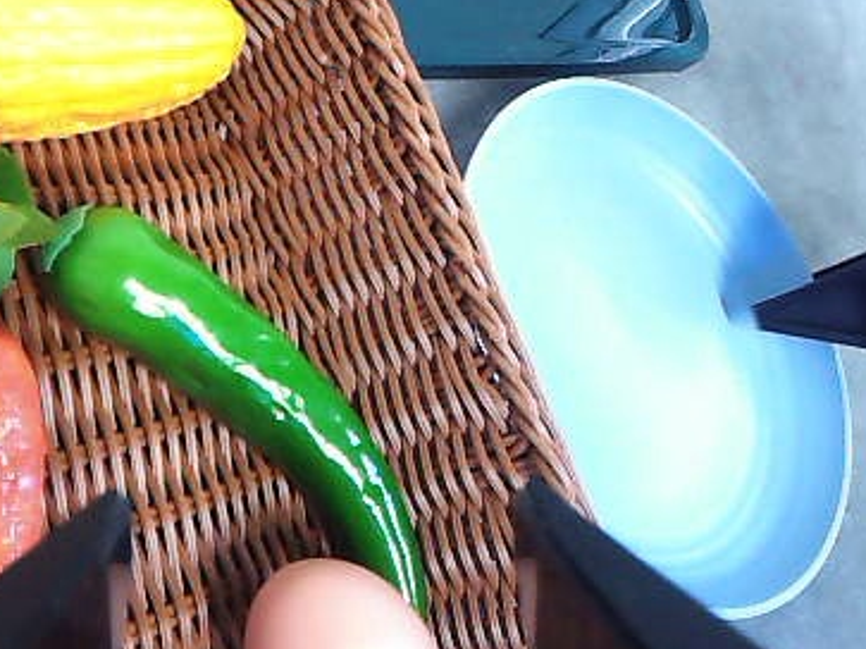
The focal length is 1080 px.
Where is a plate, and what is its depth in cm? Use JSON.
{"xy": [638, 244], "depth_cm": 44.4}
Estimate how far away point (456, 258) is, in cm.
30.2
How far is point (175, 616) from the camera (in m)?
0.27
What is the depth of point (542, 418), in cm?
29.7
